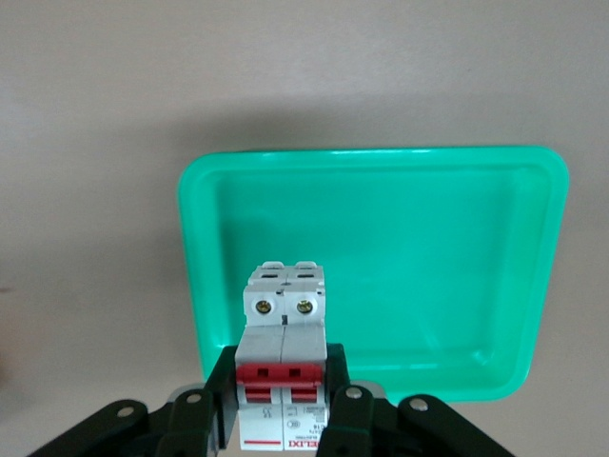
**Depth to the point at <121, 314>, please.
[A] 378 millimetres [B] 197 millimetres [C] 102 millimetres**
[A] 378 millimetres

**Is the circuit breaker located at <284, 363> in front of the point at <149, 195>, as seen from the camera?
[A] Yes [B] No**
[A] Yes

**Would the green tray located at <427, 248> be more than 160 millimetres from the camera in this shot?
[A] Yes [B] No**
[A] Yes

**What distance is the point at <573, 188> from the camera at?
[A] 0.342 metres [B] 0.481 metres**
[A] 0.342 metres

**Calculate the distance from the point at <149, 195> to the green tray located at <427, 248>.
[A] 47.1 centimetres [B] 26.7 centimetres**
[B] 26.7 centimetres

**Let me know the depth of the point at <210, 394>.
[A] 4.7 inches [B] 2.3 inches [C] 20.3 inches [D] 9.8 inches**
[A] 4.7 inches

